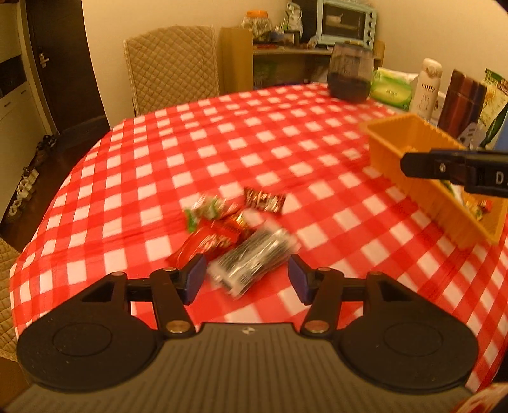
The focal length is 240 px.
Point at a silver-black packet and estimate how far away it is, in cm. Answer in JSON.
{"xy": [254, 257], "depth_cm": 21.7}
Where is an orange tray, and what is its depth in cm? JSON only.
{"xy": [388, 153], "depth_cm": 29.4}
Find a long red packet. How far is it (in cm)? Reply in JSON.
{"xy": [203, 241], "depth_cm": 22.4}
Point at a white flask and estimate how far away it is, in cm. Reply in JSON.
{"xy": [427, 86], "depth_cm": 43.0}
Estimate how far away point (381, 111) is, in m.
0.520
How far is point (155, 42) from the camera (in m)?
0.824
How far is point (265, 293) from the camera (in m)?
0.213
